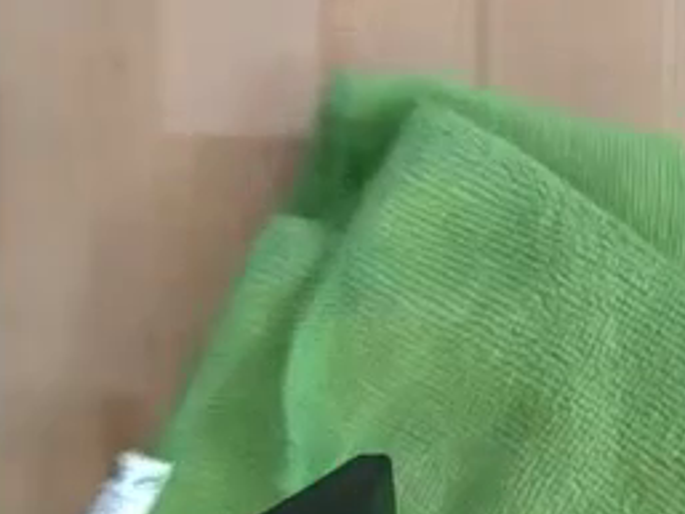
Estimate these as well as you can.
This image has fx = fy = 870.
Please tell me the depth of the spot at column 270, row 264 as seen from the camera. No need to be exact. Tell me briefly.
Estimated at 20 centimeters.
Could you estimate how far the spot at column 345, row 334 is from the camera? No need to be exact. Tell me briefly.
19 centimeters or so.
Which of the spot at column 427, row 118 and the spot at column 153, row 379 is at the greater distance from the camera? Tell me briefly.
The farther one is the spot at column 153, row 379.
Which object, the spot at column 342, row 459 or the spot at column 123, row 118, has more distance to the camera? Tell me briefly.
Looks like the spot at column 123, row 118.
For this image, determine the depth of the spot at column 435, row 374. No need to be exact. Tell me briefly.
Close to 18 centimeters.
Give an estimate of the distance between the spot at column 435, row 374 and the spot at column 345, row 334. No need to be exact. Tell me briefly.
2 centimeters
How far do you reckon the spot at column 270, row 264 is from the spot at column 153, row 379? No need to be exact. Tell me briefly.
Estimated: 6 centimeters.
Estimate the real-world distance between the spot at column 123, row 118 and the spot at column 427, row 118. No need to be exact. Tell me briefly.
Looks like 9 centimeters.
